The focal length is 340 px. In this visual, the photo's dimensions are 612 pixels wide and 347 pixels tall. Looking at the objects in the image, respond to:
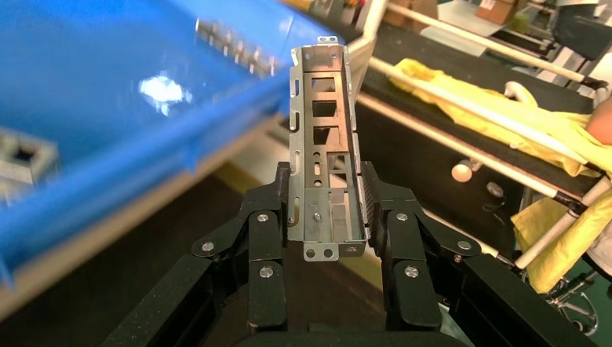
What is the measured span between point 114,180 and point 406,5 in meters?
1.596

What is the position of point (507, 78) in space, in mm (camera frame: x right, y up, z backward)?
(755, 358, -1272)

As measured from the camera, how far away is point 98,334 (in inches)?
13.03

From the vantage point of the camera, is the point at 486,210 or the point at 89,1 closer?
the point at 89,1

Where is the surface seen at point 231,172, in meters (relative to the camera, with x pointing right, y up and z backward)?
(-0.113, 0.002, -0.517)

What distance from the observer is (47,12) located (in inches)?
13.97

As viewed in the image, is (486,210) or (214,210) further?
(486,210)

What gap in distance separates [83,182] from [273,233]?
12.0 centimetres

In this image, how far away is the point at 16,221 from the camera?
15.3 centimetres

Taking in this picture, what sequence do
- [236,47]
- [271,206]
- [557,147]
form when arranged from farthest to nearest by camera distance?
[557,147]
[236,47]
[271,206]

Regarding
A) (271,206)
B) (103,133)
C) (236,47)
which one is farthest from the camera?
(236,47)

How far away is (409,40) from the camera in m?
1.392

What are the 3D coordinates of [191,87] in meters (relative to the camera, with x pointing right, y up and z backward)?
(-0.120, 0.090, -0.357)

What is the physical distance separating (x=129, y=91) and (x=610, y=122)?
3.481ft

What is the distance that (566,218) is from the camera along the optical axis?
85.0cm

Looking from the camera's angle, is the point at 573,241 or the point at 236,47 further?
the point at 573,241

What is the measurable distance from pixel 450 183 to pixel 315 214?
4.351ft

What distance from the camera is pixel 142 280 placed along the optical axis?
37.8cm

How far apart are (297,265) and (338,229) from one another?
300mm

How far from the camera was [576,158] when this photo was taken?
0.793 metres

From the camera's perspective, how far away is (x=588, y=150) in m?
0.790

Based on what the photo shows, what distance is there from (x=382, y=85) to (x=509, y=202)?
0.794 meters

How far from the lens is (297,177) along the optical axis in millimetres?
165
